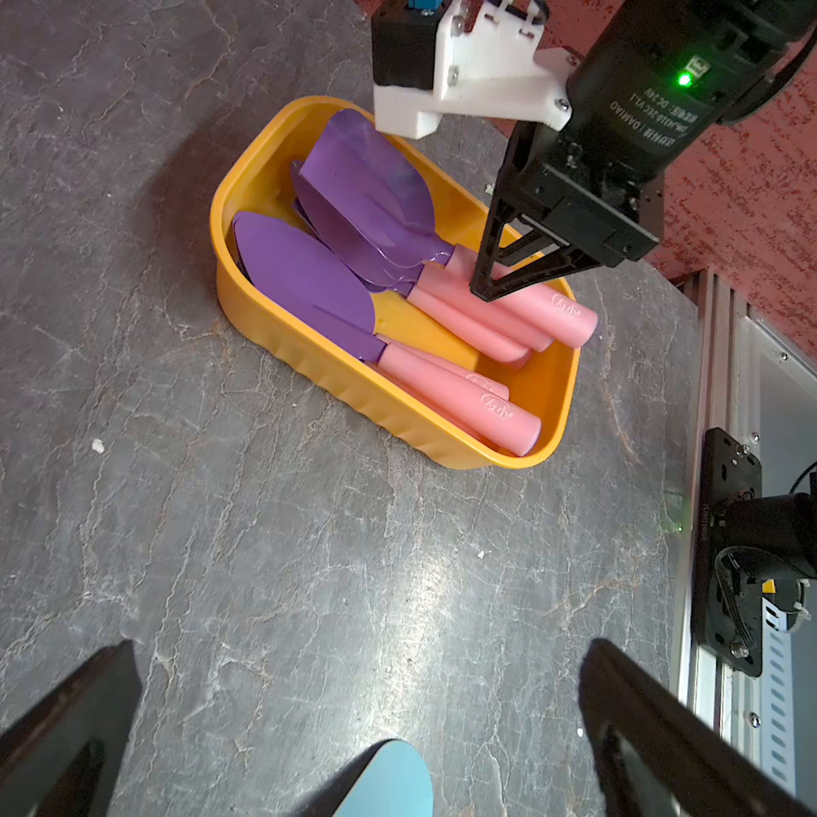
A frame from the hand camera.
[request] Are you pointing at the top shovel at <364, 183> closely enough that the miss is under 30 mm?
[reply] Nope.
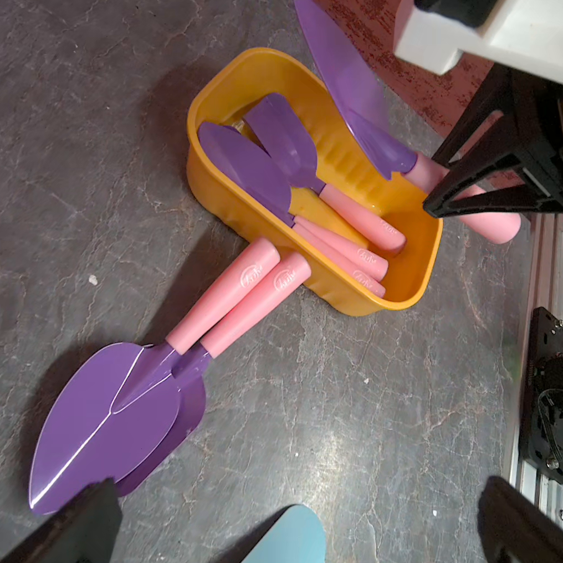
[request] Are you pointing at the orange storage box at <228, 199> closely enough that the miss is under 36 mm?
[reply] Nope.
